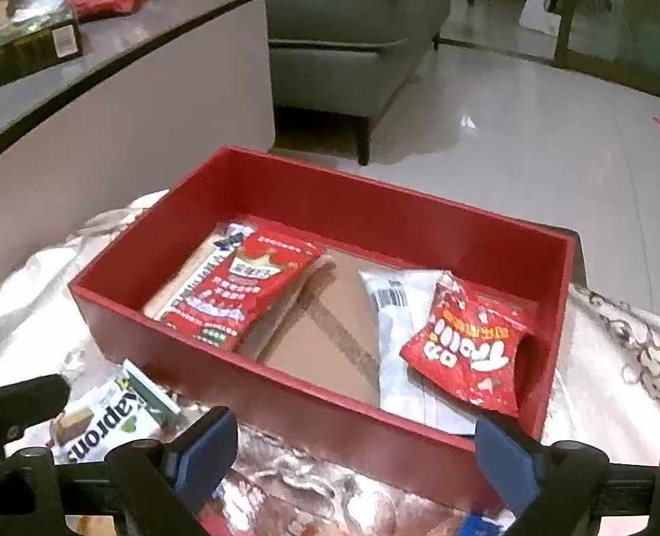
straight-line distance the small red bag at [466, 349] to the surface at [128, 343] (centimetres): 20.9
estimated depth of the surface at [384, 389] (centimetres): 29.6
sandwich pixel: Not in this picture
closer to camera (the surface at [30, 403] vs the silver packet at [402, 331]): surface at [30, 403]
